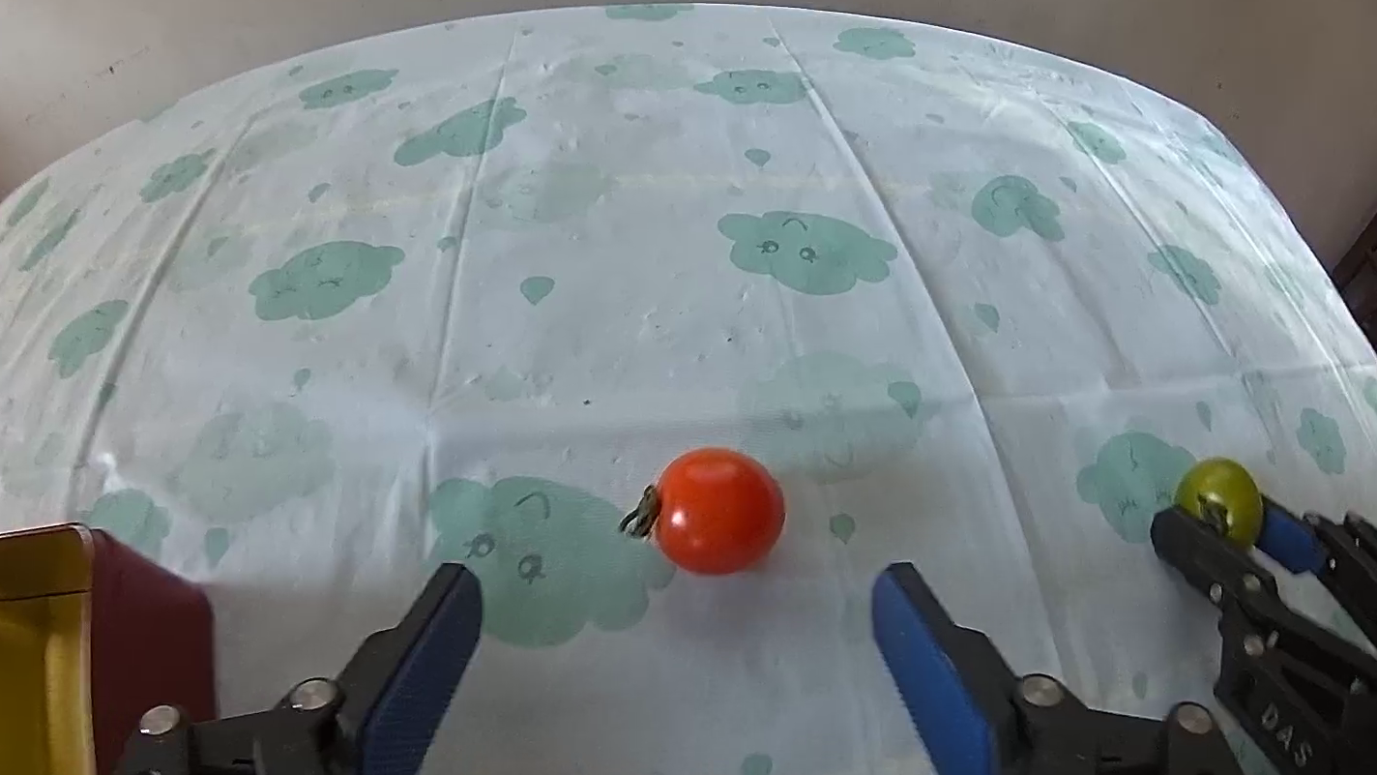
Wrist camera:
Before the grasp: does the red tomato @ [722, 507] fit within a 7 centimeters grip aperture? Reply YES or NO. YES
